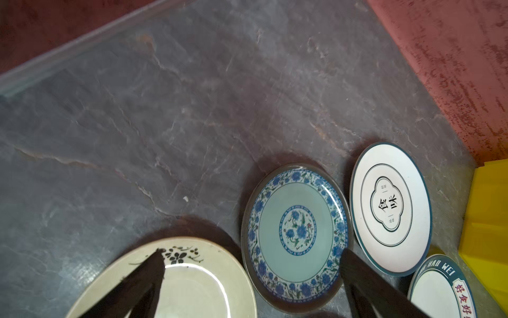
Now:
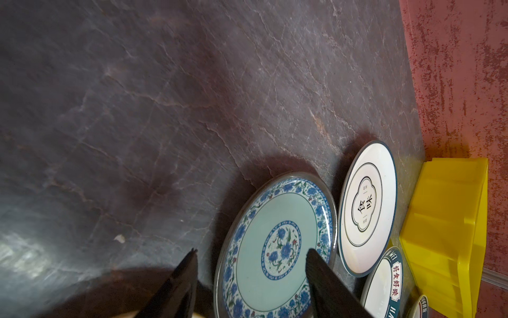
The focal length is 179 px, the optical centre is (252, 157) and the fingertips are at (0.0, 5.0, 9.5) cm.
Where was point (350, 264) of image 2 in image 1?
[378, 259]
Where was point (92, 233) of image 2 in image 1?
[173, 193]
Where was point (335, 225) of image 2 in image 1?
[348, 214]
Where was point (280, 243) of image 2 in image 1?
[295, 223]
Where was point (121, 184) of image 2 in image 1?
[187, 167]
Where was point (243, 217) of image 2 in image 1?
[260, 195]
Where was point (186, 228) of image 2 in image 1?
[222, 199]
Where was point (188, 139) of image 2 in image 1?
[222, 143]
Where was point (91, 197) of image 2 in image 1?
[173, 173]
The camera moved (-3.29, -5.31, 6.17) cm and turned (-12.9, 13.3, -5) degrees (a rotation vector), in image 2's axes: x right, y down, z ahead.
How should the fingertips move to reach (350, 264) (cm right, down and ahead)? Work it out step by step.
Same point in image 1: (378, 259)
Lens distortion: small
With the camera's turn undone = (378, 259) rotated by (12.9, -13.3, 5) degrees = (310, 210)
Parallax in y = 210 - 264 = -54 px
Pixels from centre = 210 - 157 = 53 px
Depth = (focal length × move down - pixels from centre × move ahead) / parallax = (179 × (-5.31) - 53 × 6.17) / (-54) = (-950.49 - 327.01) / (-54) = -1277.5 / (-54) = 23.7 cm
Right of the camera ≈ 13.1 cm
Down from the camera ≈ 13.3 cm
Offset = (right, down, depth) - fingertips = (13.1, 13.3, 23.7) - (0.0, 5.0, 9.5) = (13.1, 8.3, 14.2) cm
Between the fingers? no
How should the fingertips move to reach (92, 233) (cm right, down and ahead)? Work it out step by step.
Same point in image 1: (173, 193)
Lens distortion: small
With the camera's turn undone = (173, 193) rotated by (12.9, -13.3, 5) degrees = (117, 144)
Parallax in y = 144 - 233 = -89 px
Pixels from centre = 144 - 157 = -13 px
Depth = (focal length × move down - pixels from centre × move ahead) / parallax = (179 × (-5.31) - (-13) × 6.17) / (-89) = (-950.49 - (-80.21)) / (-89) = -870.28 / (-89) = 9.8 cm
Right of the camera ≈ -8.8 cm
Down from the camera ≈ 3.9 cm
Offset = (right, down, depth) - fingertips = (-8.8, 3.9, 9.8) - (0.0, 5.0, 9.5) = (-8.8, -1.1, 0.3) cm
Between the fingers? no
